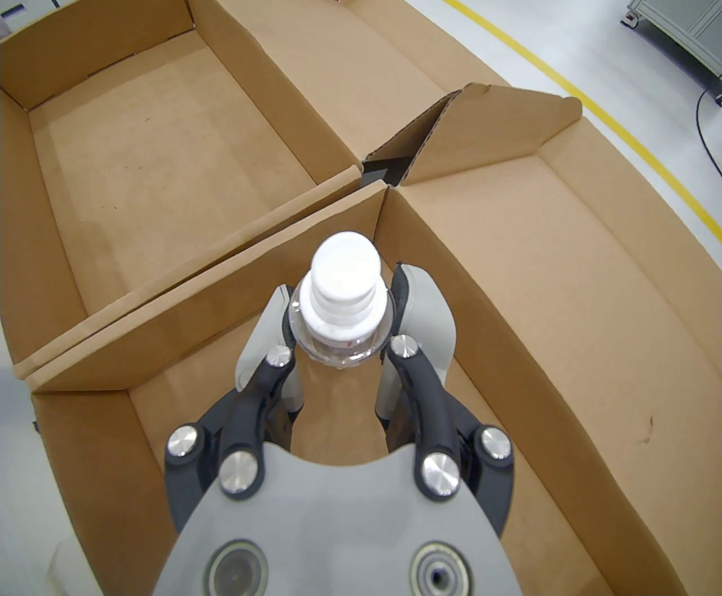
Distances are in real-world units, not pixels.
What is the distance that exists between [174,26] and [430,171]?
34.5 centimetres

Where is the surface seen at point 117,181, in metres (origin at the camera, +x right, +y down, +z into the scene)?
(-0.205, -0.092, 0.227)

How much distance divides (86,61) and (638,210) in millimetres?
570

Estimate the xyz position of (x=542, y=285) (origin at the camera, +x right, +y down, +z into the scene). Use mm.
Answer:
(114, 0, 156)

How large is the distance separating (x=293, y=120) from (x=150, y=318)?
17.0cm

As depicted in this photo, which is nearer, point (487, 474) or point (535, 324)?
point (487, 474)

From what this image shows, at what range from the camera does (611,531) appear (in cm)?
12.8

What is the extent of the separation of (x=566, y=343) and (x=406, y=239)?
10.6 centimetres

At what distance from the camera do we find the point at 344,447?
17.3 cm

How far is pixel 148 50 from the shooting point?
275 millimetres

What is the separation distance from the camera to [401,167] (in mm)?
158

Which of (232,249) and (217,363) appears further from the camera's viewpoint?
(217,363)

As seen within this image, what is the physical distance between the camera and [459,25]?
1.290 metres

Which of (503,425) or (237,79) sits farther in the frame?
(237,79)

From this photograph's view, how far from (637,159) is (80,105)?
1.829 meters

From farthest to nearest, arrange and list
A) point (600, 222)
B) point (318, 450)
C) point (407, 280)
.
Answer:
1. point (600, 222)
2. point (318, 450)
3. point (407, 280)

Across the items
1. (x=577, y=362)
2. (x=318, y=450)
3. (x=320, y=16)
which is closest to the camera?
(x=577, y=362)

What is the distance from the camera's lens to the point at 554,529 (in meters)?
0.161

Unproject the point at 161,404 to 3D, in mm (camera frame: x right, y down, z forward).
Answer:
(-128, 80, 176)

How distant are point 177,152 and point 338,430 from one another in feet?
0.880

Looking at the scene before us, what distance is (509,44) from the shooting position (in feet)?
4.191

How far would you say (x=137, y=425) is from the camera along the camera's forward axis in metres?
0.168

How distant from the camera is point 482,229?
0.527ft
